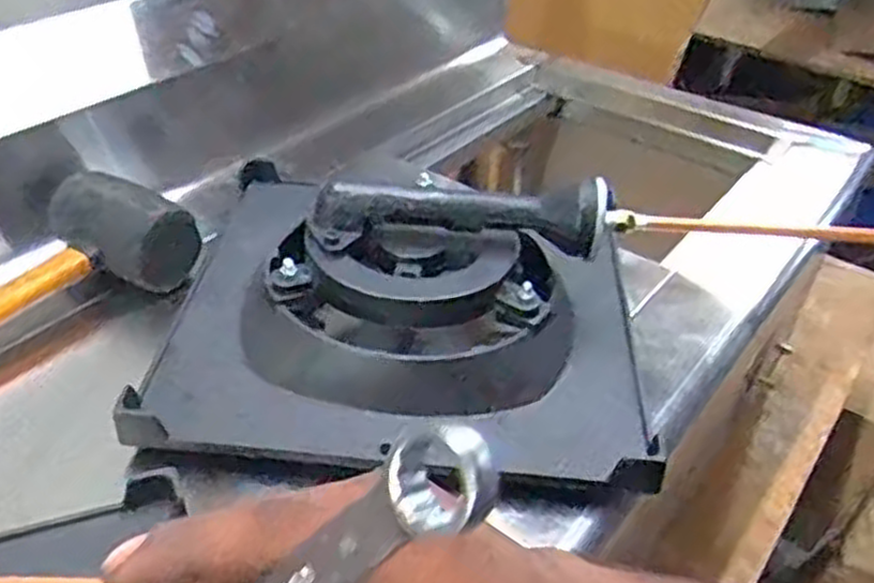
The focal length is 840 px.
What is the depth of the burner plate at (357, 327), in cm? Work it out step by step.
Endpoints: (114, 415), (657, 443)
Actual size ≈ 32.5 cm
Size in pixels = √((657 - 114)² + (443 - 415)²) = 544 px
Distance from the camera = focal length × actual size / size in pixels = 840 × 32.5 / 544 = 50.2 cm
